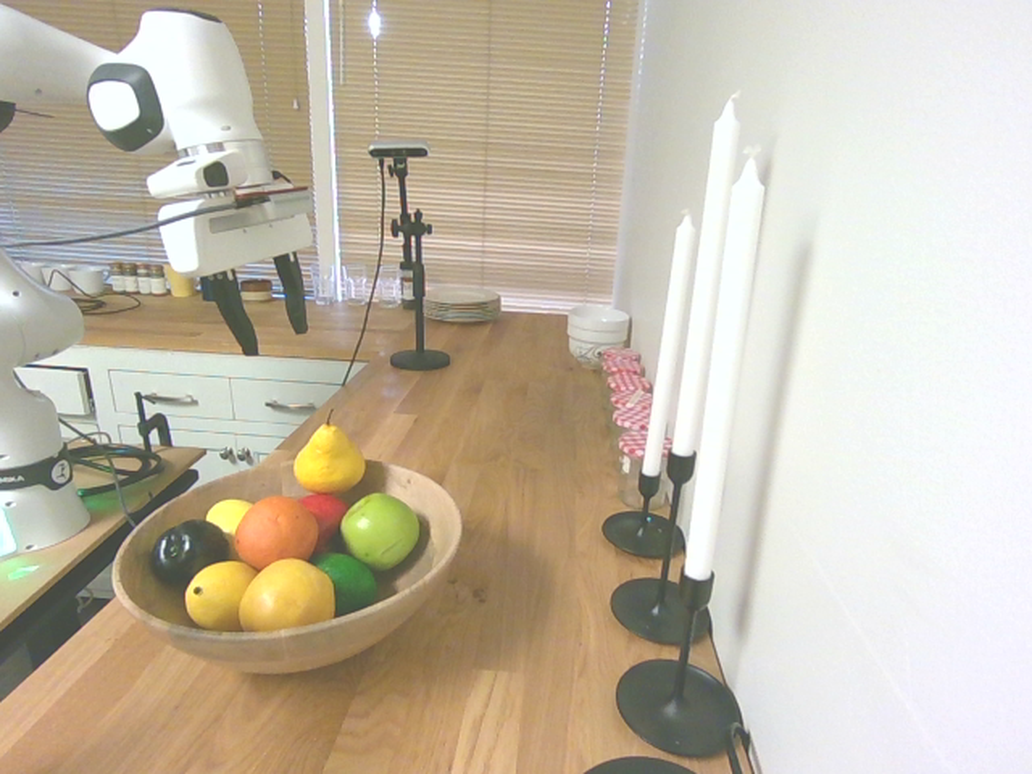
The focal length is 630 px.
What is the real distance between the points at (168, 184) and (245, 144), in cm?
9.0
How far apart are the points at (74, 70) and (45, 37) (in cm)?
3.9
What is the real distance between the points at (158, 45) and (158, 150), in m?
0.12
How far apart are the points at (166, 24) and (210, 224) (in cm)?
18.8
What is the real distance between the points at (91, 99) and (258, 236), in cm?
20.7
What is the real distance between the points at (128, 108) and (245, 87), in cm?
11.6
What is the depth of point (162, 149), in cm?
69.2
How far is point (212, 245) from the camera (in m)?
0.64
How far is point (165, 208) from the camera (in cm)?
62.1
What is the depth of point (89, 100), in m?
0.66
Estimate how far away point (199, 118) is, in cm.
63.3
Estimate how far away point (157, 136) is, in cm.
65.6
